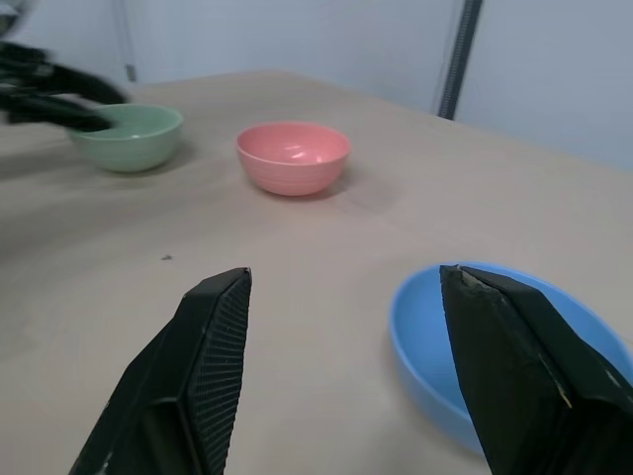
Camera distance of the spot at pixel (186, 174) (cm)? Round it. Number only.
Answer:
46
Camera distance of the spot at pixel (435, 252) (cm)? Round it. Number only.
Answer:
38
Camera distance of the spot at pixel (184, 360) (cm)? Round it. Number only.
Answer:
6
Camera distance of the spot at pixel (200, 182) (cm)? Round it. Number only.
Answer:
45
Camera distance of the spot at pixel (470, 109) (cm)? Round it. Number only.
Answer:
87
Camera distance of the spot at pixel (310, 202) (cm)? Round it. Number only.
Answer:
44
